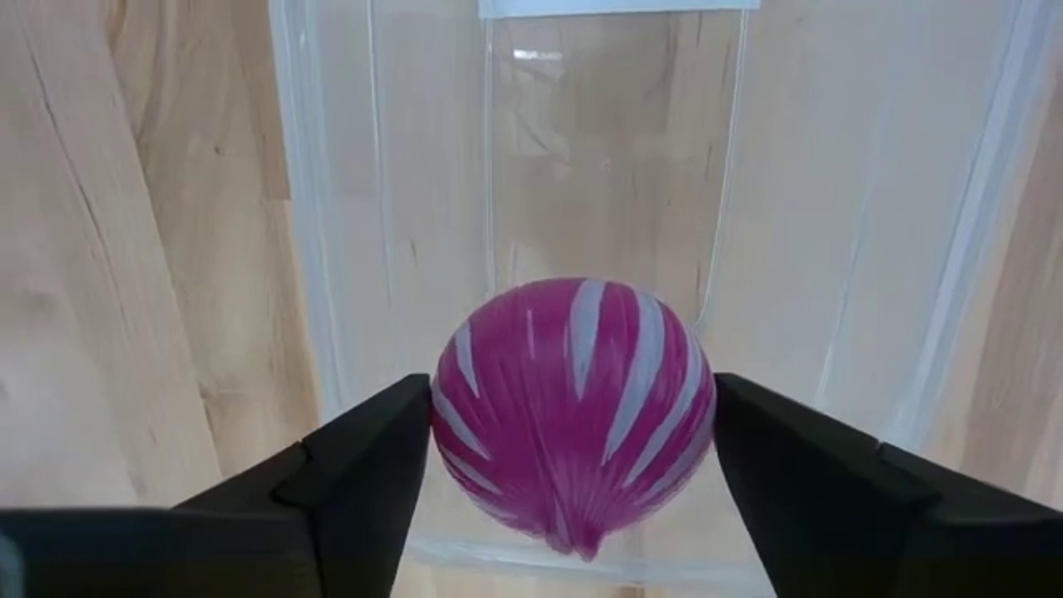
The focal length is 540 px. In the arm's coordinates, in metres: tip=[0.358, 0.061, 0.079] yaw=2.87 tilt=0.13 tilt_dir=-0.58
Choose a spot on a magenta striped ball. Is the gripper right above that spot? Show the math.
Magenta striped ball: at (573, 417)
Spot straight below the gripper: (582, 395)
Gap right in the picture ≈ -0.001 m
Gap up in the picture ≈ 0.008 m (measured parallel to the ground, though from here the point appears below the landing spot)
Picture right, in the arm's axes = (cos(yaw), sin(yaw)) = (cos(2.87), sin(2.87)) = (-0.963, 0.268)
Picture up, in the arm's axes = (-sin(yaw), cos(yaw)) = (-0.268, -0.963)
Move = gap right * picture right + gap up * picture up = -0.001 * (-0.963, 0.268) + 0.008 * (-0.268, -0.963) = (-0.001, -0.008) m
New position = tip + move = (0.358, 0.061) + (-0.001, -0.008) = (0.357, 0.053) m
Length of the move = sqrt((-0.001)^2 + (-0.008)^2) = 0.008 m
Lined up (within 0.02 m)? 0.008 < 0.02, so yes
